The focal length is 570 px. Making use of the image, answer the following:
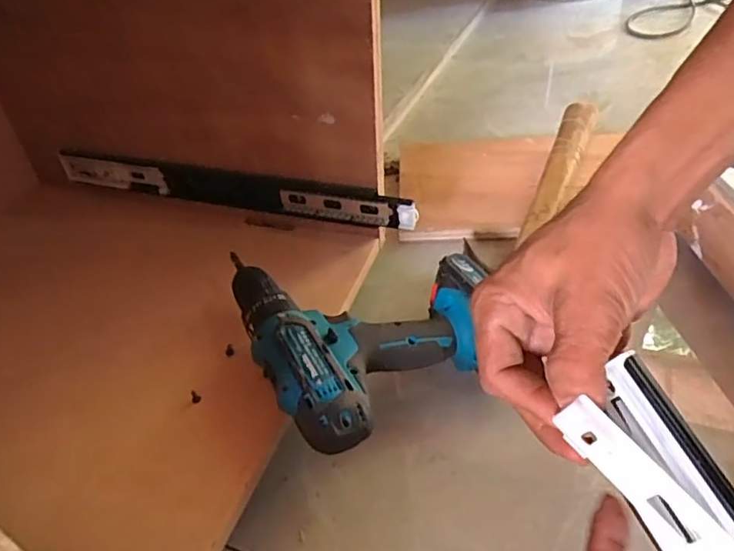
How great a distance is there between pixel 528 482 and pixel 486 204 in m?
0.342

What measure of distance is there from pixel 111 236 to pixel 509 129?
57.4cm

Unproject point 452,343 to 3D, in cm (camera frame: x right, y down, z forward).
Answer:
(7.1, 5.7, 47.1)

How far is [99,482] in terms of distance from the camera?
0.413m

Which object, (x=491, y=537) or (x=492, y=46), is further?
(x=492, y=46)

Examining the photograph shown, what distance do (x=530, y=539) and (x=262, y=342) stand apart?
0.243 metres

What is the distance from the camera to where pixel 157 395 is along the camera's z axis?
0.465 m

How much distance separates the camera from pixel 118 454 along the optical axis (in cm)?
43.1

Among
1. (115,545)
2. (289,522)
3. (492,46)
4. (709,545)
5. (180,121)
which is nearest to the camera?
(709,545)

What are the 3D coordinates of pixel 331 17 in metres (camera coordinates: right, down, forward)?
(-0.029, -0.212, 0.467)

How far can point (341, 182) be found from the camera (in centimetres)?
56.4

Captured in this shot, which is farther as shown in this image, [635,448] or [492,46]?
[492,46]

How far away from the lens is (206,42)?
0.511 metres

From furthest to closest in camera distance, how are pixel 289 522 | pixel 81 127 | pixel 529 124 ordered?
pixel 529 124 > pixel 81 127 > pixel 289 522

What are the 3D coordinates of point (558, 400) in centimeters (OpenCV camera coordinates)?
(8.4, 5.5, 25.1)

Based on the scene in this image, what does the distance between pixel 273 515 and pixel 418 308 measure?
0.801 feet

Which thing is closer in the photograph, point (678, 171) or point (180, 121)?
point (678, 171)

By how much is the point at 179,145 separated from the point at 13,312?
23.5 centimetres

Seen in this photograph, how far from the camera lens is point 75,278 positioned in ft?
1.919

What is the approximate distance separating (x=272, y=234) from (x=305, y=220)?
0.039m

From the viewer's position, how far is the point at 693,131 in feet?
0.880

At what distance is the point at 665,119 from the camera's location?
268 mm

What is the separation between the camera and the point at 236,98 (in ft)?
1.796
